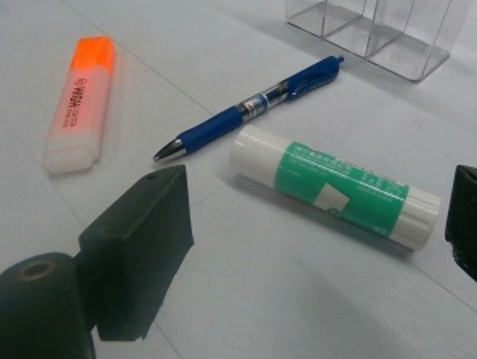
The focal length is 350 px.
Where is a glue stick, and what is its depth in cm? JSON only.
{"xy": [388, 207], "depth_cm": 15.1}
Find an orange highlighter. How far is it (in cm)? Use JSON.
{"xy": [74, 138], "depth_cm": 18.0}
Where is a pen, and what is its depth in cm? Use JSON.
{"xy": [312, 77], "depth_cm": 23.1}
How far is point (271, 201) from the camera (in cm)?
17.6
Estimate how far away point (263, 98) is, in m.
0.212
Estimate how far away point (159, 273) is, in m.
0.076
